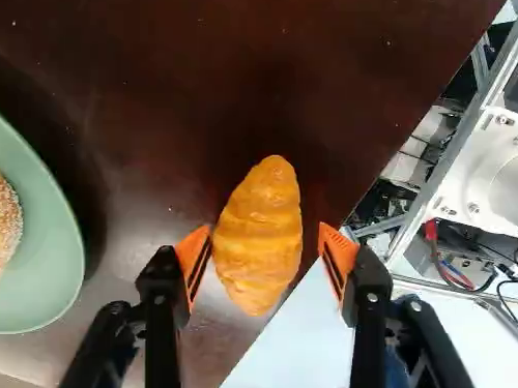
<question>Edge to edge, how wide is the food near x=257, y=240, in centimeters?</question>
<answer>6.0</answer>
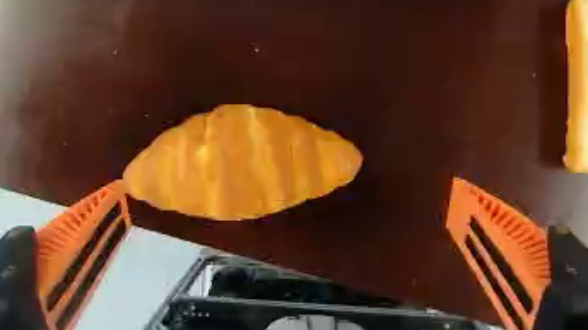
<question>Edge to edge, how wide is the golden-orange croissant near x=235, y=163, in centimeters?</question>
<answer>6.5</answer>
